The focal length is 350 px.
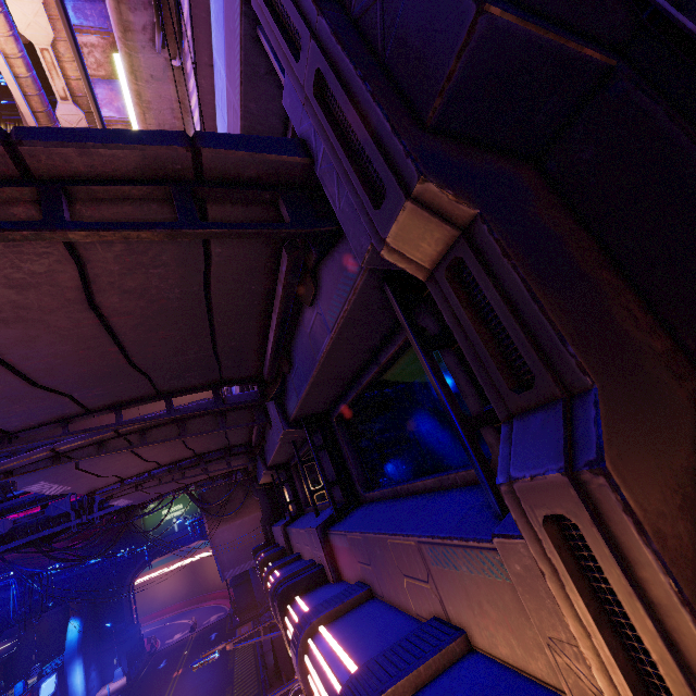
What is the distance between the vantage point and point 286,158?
221 centimetres

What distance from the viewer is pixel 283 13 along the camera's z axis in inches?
74.4

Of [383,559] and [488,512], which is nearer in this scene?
[488,512]

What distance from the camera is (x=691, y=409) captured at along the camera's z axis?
3.53 ft

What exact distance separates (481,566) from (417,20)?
2476 mm

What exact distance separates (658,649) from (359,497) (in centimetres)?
453

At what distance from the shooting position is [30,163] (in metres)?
1.81

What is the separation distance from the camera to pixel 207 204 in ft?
7.80

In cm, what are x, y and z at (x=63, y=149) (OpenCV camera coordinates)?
(-147, -103, 180)

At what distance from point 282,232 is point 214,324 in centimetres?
192

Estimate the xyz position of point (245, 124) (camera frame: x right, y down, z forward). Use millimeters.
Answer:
(-1226, -2667, 4152)

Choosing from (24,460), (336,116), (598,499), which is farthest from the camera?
(24,460)

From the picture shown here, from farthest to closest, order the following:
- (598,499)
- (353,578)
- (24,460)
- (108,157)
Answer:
(24,460), (353,578), (108,157), (598,499)

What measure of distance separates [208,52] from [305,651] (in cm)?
850

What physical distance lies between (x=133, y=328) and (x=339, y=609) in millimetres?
3527

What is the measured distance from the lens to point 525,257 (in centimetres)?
115

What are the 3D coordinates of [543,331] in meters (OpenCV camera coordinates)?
(0.60, -0.05, 1.07)

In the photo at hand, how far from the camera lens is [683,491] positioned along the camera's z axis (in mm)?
897

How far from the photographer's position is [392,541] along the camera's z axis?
9.62 ft

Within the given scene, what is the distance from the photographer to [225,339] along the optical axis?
4.13 metres

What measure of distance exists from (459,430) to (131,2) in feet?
20.1

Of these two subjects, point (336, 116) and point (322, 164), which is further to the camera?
point (322, 164)

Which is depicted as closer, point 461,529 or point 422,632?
point 461,529
